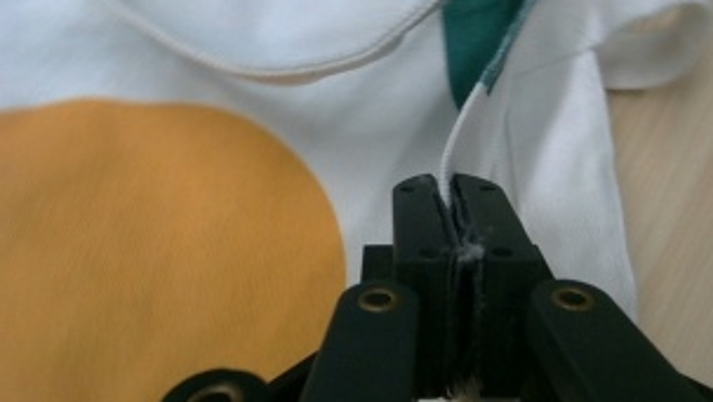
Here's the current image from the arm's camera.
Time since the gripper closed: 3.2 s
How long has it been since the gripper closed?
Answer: It has been 3.2 seconds since the gripper closed.
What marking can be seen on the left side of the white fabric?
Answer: There is a large orange-yellow rounded shape on it.
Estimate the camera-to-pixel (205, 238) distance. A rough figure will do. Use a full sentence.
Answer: The estimated depth of pixel (205, 238) from the camera is 15 cm.
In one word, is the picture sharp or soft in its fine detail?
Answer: Soft
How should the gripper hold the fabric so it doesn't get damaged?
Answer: Pinch gently, without yanking
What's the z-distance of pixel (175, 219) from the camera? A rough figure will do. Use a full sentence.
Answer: The distance between the lens and pixel (175, 219) is 16 cm.
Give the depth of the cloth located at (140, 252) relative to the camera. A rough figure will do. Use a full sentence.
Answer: The z-distance from the camera to the cloth located at (140, 252) is 15 cm.
